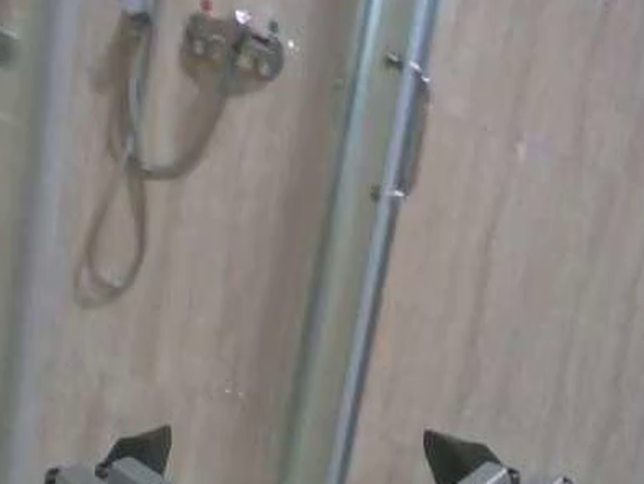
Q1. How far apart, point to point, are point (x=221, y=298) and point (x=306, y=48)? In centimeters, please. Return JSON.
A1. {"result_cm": 44.8}

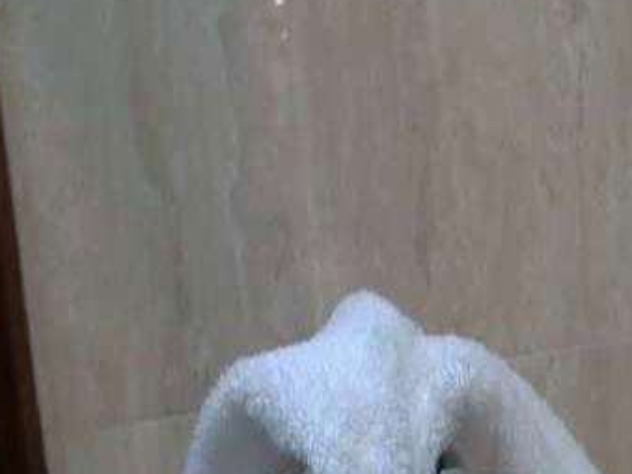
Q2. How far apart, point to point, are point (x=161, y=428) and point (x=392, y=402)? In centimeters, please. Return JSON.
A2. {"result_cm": 23.7}

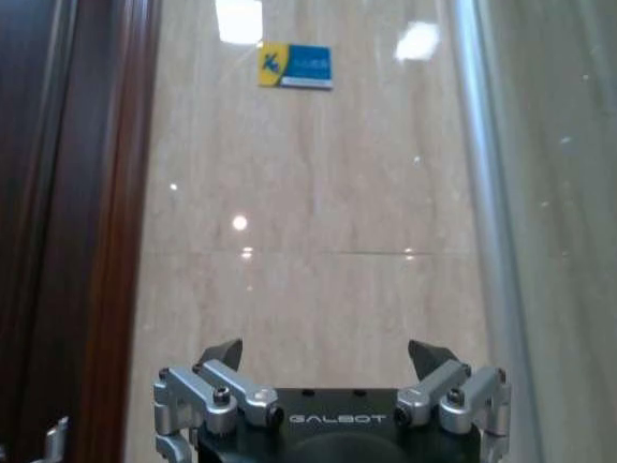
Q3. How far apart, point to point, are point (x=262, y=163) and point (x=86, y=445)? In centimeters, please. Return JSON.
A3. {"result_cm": 35.0}

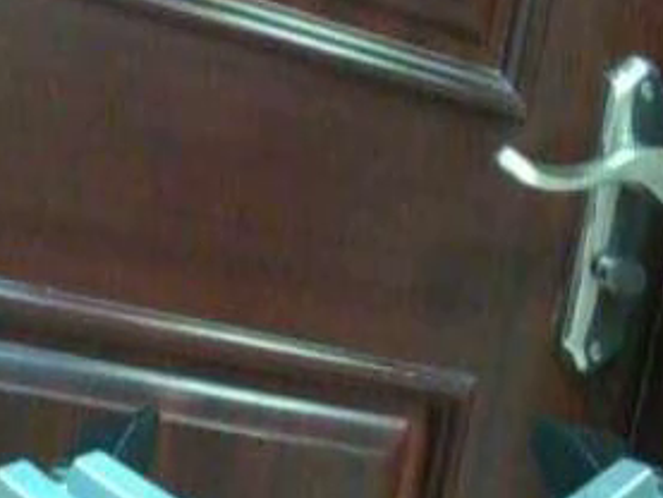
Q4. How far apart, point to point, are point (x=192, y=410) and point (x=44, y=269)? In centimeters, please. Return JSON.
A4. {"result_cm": 10.3}

